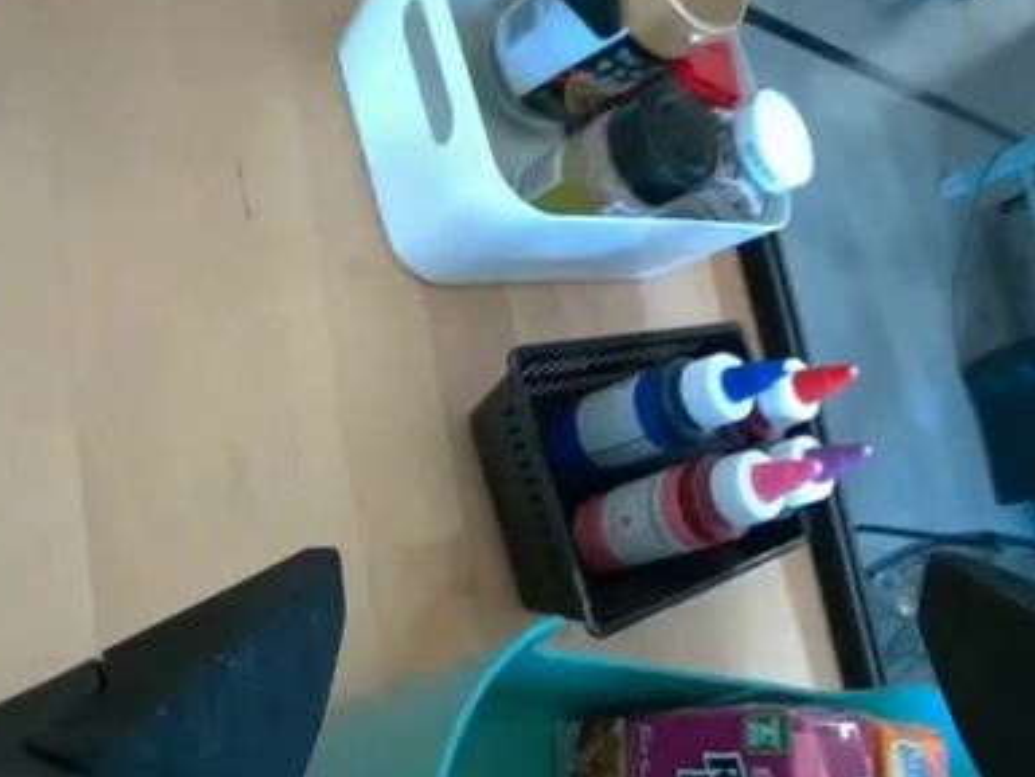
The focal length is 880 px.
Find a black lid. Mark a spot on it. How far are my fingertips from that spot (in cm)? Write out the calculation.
Where the fingertips would meet: pixel (645, 590), depth ≈ 10.9 cm
Black lid: pixel (662, 127), depth ≈ 33.0 cm
Forward = object depth − fingertip depth = 33.0 − 10.9 = 22.1 cm
Right of the fingertips ≈ 2.8 cm
Down from the fingertips ≈ -13.7 cm
Straight-line distance = √(forward² + right² + down²) = √(22.1² + 2.8² + (-13.7)²) = 26.2 cm
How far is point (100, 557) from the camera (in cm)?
26.7
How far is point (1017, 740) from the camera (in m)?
0.09
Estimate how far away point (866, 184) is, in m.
2.63
